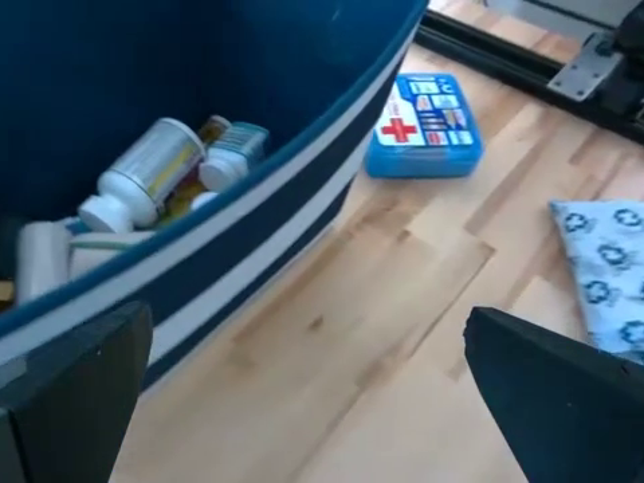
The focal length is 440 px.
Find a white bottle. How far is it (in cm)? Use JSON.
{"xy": [150, 168], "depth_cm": 41.1}
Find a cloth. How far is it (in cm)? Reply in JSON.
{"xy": [628, 236], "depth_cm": 42.3}
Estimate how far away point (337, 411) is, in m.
0.373
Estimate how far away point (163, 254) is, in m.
0.181
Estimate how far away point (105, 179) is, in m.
0.402
